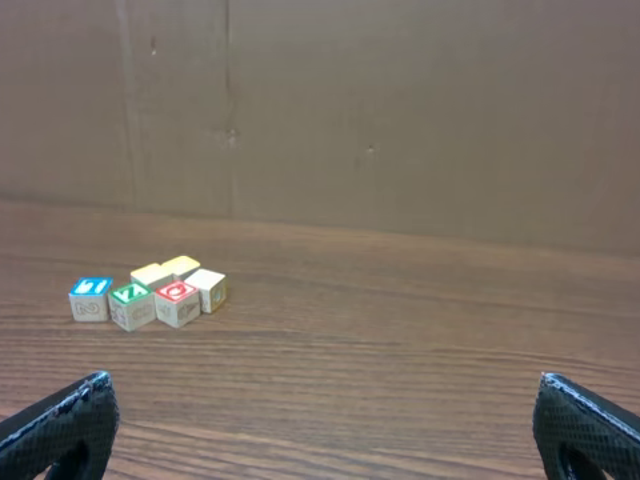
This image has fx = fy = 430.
Operator: Guess how far pixel (204,115) is from the lens. (Unit: centimeters) Tell me briefly.
Robot: About 58.6 centimeters.
Operator: What's the distance from my viewpoint to pixel (222,332)? (Unit: centimeters) Answer in a sentence.
Robot: Pixel (222,332) sits about 40.4 centimeters away.
Operator: Along the viewing direction, how far away is pixel (500,256)? (Unit: centimeters) Tell me briefly.
Robot: 57.7 centimeters.
Operator: Would you say pixel (423,59) or pixel (188,222) is farther from the camera? Answer in a sentence.
Robot: Pixel (188,222) is further away.
